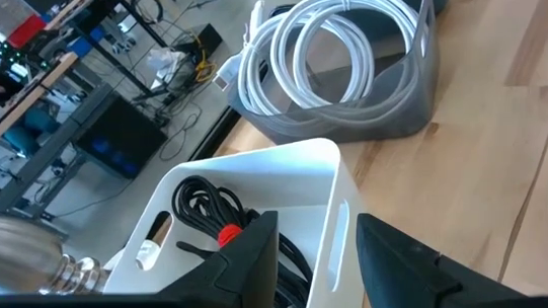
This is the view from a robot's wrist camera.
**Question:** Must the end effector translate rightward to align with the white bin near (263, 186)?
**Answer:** no

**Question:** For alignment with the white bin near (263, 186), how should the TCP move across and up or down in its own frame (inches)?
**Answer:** left 1.3 in, down 2.5 in

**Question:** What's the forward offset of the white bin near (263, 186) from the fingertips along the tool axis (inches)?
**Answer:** 7.2 in

